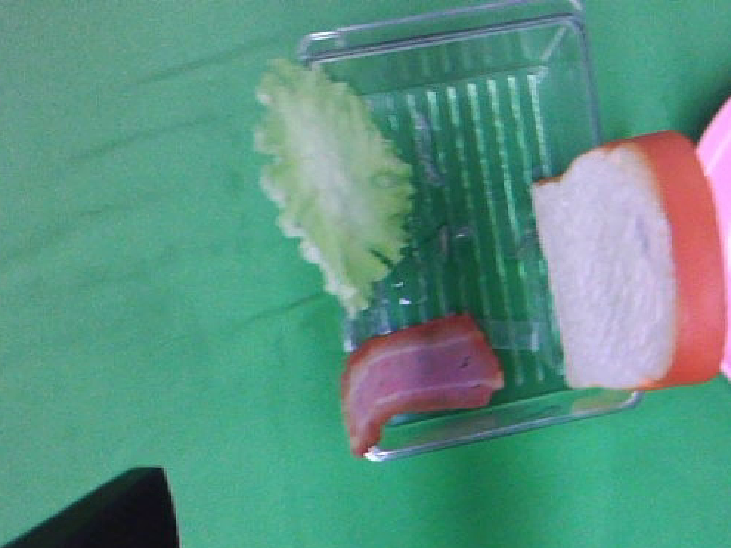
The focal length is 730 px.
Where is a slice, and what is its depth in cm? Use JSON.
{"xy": [626, 220], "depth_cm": 27.6}
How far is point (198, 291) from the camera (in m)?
0.372
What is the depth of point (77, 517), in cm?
9.8
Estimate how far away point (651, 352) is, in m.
0.273
